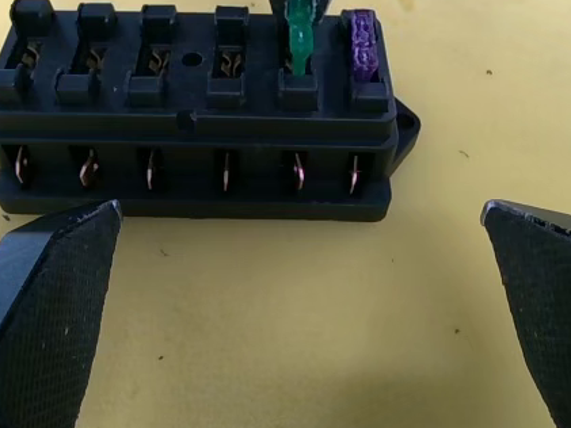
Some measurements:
Prompt: Would you say the fuse box at <189, 115> lies more than 0.05 m from where the camera is?
Response: yep

Prompt: How far is the spot at pixel <361, 230> from me, looking through this camera? (Unit: m) Just the number.
Response: 0.124

Prompt: Estimate the camera's range to the spot at pixel <221, 205>. (Unit: m) Just the number.
Response: 0.118

Prompt: Please report the distance between the lens and the spot at pixel <10, 167>. (Unit: m) Just the number.
Response: 0.115

Prompt: need distance the spot at pixel <271, 18> to the spot at pixel <10, 167>
(Unit: m) Just the number.
Response: 0.069

